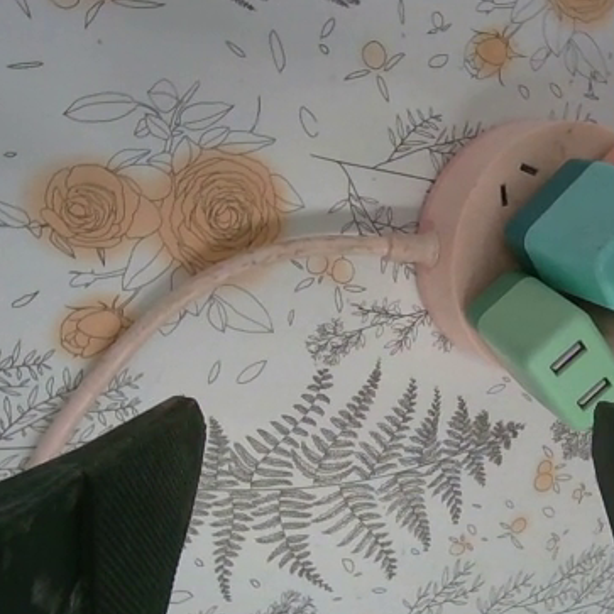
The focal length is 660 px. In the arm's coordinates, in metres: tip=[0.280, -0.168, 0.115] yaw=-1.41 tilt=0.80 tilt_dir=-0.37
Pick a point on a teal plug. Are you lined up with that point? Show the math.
Teal plug: at (601, 227)
Going straight down, the gripper lands at: (266, 329)
Gap right in the image ≈ 0.092 m
Gap up in the image ≈ 0.037 m
Image right, in the arm's axes = (cos(yaw), sin(yaw)) = (cos(-1.41), sin(-1.41)) = (0.160, -0.987)
Image up, in the arm's axes = (-sin(yaw), cos(yaw)) = (0.987, 0.160)
Move = gap right * image right + gap up * image up = 0.092 * (0.160, -0.987) + 0.037 * (0.987, 0.160) = (0.051, -0.085) m
Target = tip + move = (0.280, -0.168) + (0.051, -0.085) = (0.331, -0.253) m
Distance to move = sqrt(0.051^2 + (-0.085)^2) = 0.099 m
Lined up (within 0.02 m)? 0.099 >= 0.02, so no
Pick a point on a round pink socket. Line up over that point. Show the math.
Round pink socket: at (503, 168)
Going straight down, the gripper lands at: (266, 329)
Gap right in the image ≈ 0.082 m
Gap up in the image ≈ 0.057 m
Image right, in the arm's axes = (cos(yaw), sin(yaw)) = (cos(-1.41), sin(-1.41)) = (0.160, -0.987)
Image up, in the arm's axes = (-sin(yaw), cos(yaw)) = (0.987, 0.160)
Move = gap right * image right + gap up * image up = 0.082 * (0.160, -0.987) + 0.057 * (0.987, 0.160) = (0.069, -0.072) m
Target = tip + move = (0.280, -0.168) + (0.069, -0.072) = (0.349, -0.240) m
Distance to move = sqrt(0.069^2 + (-0.072)^2) = 0.100 m
Lined up already (within 0.02 m)? 0.100 >= 0.02, so no
